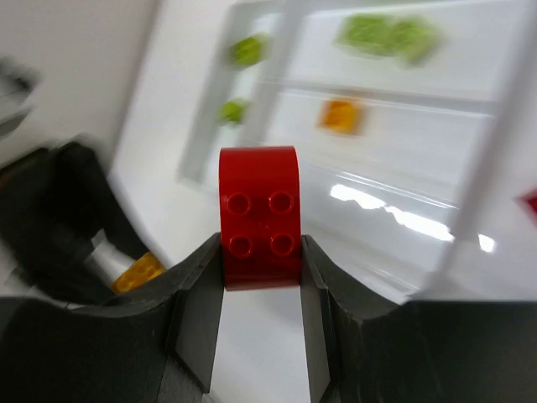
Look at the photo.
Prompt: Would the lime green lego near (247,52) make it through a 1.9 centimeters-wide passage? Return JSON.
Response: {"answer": false}

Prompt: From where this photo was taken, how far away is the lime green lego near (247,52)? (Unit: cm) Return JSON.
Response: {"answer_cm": 46.1}

